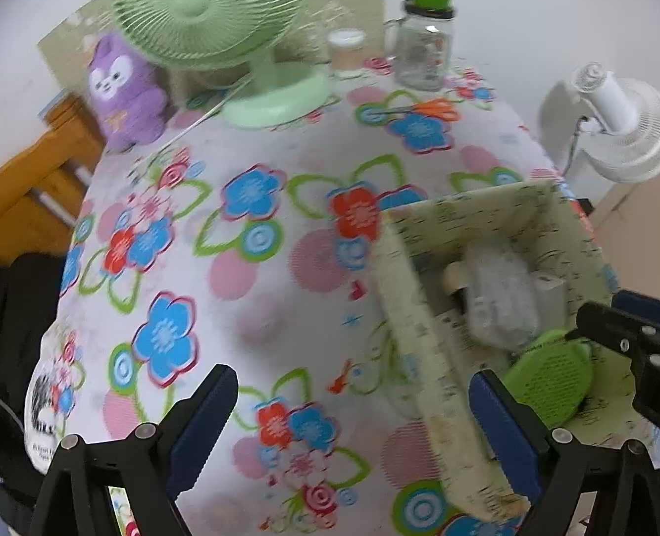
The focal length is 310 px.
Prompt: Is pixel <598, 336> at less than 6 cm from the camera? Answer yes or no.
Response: No

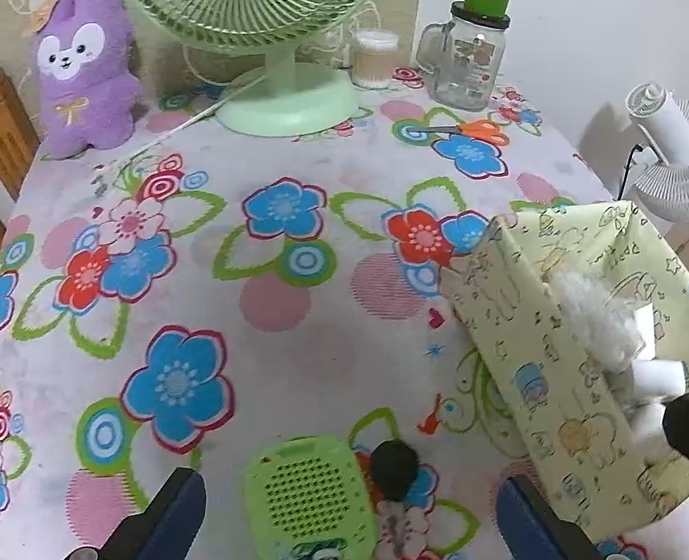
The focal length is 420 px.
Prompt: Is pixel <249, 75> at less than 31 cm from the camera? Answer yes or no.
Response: No

